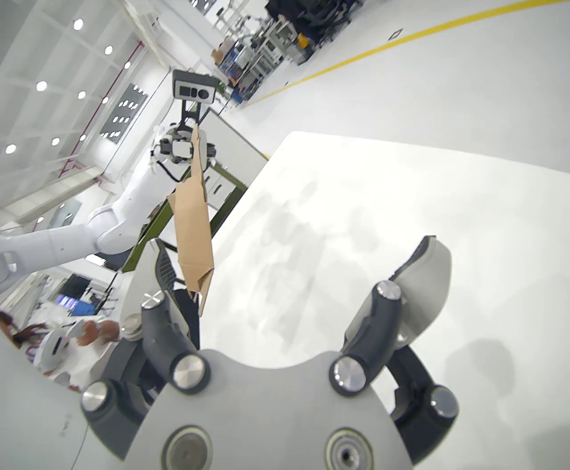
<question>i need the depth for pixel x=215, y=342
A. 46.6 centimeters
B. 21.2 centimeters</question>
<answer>A</answer>
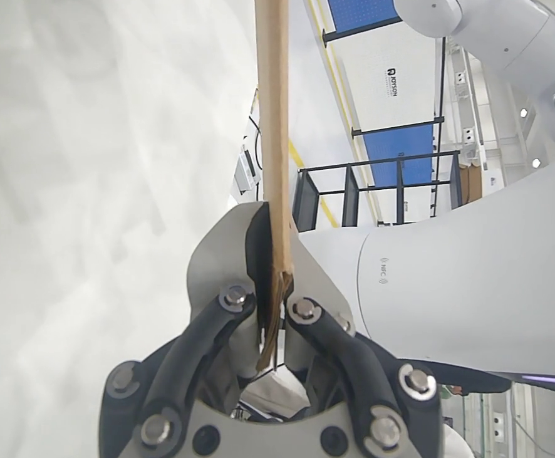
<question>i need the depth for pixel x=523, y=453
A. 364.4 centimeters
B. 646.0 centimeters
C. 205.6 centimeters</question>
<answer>A</answer>
